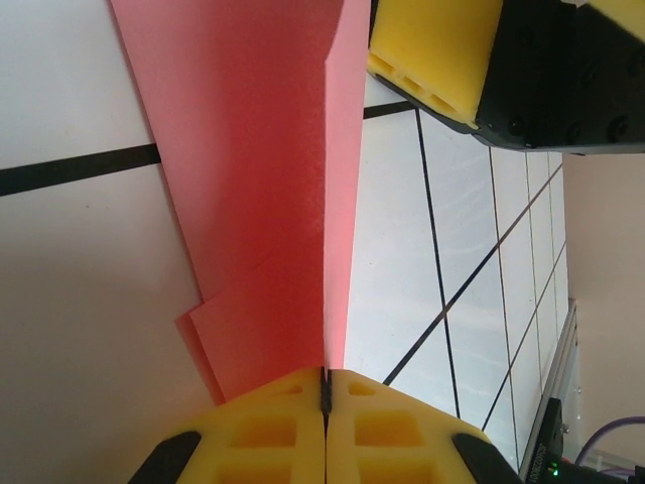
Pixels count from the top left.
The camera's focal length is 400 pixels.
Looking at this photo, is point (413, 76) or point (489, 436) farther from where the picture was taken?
point (489, 436)
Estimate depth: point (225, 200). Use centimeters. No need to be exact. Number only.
8
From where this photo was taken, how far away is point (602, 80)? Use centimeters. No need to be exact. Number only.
10
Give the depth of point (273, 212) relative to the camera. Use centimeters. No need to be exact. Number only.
9
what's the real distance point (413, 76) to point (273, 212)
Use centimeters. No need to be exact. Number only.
7
